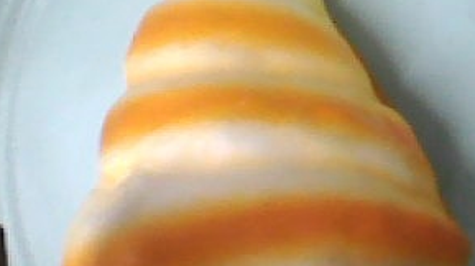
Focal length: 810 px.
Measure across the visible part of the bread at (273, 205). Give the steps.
Actual size ≈ 6.8 cm
Opposite edges: (101, 175), (468, 241)
Size in pixels = √((468 - 101)² + (241 - 175)²) = 373 px
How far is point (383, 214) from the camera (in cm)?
13.3
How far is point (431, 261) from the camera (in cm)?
13.5
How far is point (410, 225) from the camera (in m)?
0.135
